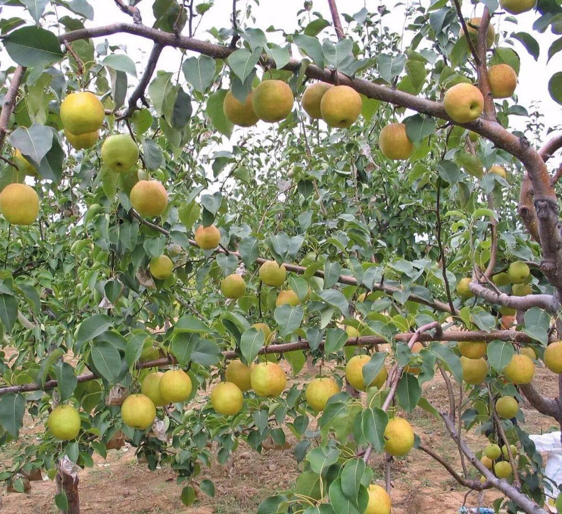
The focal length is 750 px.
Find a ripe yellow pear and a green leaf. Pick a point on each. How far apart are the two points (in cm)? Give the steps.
Ripe yellow pear: at (82, 113), depth ~ 139.8 cm
Green leaf: at (33, 46), depth ~ 127.9 cm
Difference in the image plane ~ 10.4 cm
Depth difference = 139.8 - 127.9 = 11.9 cm
Straight-line distance = sqrt(difference in the image plane**2 + depth difference**2) = sqrt(10.4**2 + 11.9**2) = 15.8 cm
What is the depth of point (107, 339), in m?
1.593
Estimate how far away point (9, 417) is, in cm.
160.6
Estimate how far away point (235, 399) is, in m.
1.709
